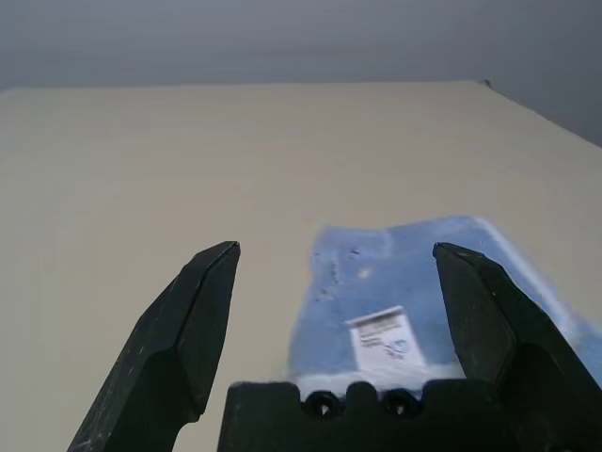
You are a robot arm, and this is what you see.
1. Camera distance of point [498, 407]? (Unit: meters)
about 0.058 meters
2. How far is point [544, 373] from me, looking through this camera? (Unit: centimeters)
about 7.0 centimeters
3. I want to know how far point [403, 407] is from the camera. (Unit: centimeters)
about 6.2 centimeters
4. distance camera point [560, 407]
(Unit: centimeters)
about 6.6 centimeters
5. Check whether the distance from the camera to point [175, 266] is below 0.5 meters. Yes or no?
yes
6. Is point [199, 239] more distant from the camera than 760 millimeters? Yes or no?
no
